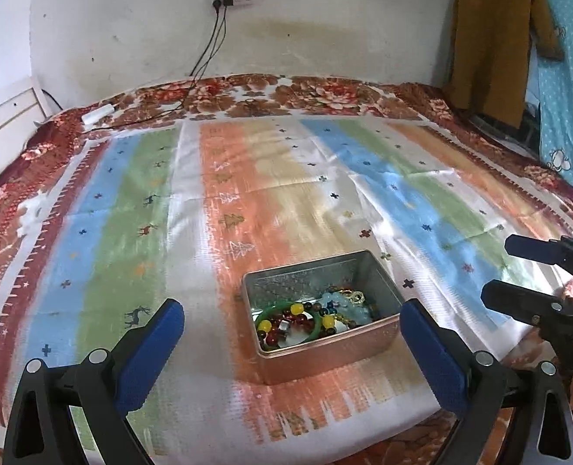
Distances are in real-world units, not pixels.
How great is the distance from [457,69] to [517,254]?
125.6 cm

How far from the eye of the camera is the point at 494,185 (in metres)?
0.60

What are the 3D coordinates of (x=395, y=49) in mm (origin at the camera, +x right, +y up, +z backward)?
(552, 929, -1042)

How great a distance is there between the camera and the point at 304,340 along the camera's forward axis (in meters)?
0.24

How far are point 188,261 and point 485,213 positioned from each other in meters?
0.60

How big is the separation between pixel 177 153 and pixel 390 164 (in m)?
0.52

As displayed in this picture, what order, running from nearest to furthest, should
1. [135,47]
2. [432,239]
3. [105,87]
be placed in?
[432,239] < [135,47] < [105,87]

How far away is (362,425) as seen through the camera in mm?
193

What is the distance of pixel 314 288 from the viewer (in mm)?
296

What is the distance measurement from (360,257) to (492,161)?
2.886 feet

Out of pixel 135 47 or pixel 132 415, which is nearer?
pixel 132 415

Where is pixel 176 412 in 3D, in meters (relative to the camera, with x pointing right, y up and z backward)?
(-0.103, -0.168, -0.192)

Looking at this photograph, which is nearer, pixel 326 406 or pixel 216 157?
pixel 326 406

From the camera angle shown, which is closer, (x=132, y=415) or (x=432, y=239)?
(x=132, y=415)

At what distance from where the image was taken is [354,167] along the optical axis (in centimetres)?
57.8

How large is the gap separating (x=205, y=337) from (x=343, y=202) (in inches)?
13.00

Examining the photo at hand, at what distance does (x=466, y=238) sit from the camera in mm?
412

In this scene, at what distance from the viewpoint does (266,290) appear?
27.4 centimetres

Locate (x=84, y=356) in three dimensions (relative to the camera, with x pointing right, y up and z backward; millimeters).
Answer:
(-229, -141, -213)

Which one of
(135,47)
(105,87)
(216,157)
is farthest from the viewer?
(105,87)

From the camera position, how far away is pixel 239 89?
0.97 m

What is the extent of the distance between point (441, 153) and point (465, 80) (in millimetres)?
616

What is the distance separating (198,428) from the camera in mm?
183
